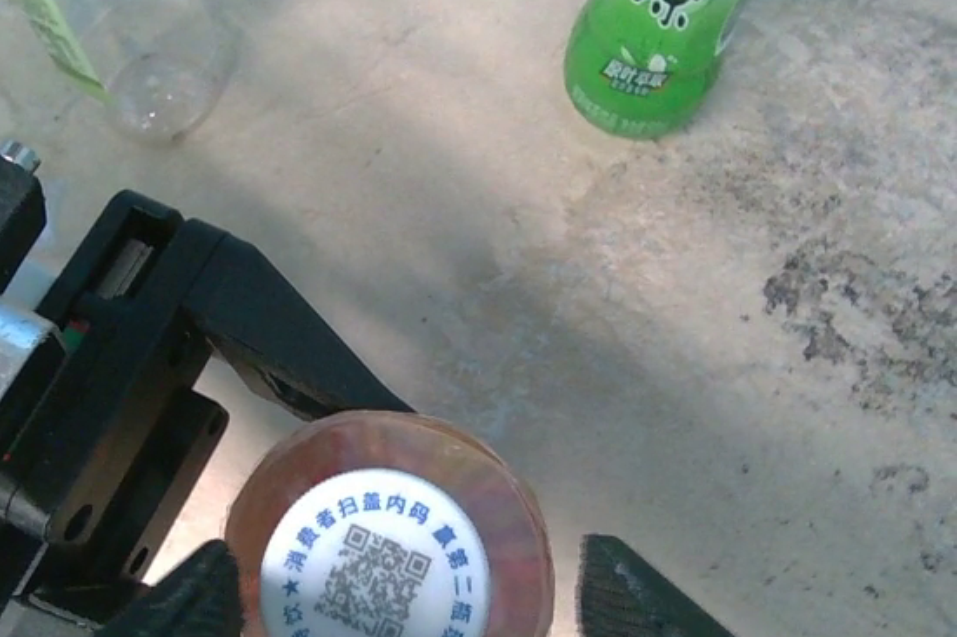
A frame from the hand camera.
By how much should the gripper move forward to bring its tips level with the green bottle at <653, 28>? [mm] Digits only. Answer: 215
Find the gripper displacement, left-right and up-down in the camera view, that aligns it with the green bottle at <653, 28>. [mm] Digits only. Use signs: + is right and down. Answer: 92, -59
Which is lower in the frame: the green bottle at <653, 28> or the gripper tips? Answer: the gripper tips
